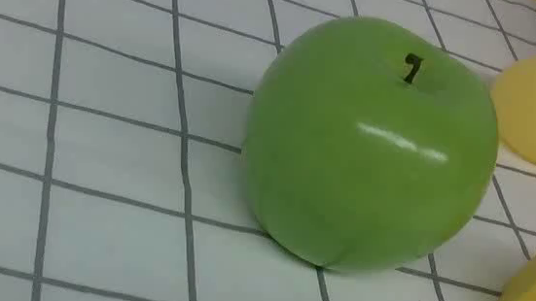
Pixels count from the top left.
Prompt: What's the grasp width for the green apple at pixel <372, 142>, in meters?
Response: 0.075

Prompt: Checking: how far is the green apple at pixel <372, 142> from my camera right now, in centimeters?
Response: 24.8

